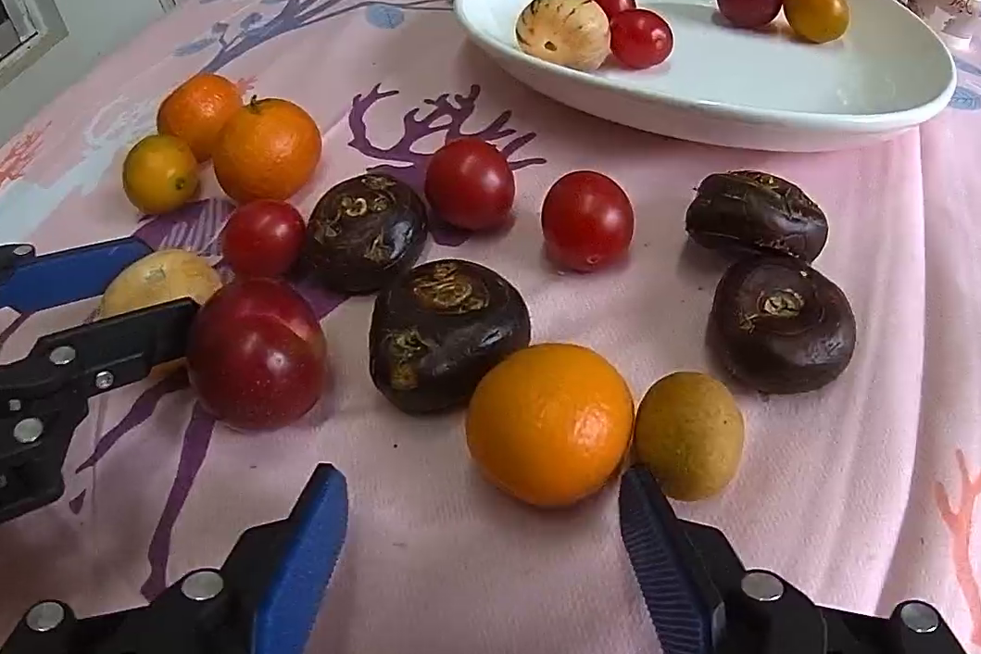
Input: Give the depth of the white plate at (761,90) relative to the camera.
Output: 21.7 cm.
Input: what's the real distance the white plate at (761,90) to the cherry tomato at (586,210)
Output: 13.3 cm.
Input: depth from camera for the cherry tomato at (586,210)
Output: 15.7 cm.
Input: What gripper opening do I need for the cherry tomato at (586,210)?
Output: 2.6 cm.
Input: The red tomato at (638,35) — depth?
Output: 21.7 cm.
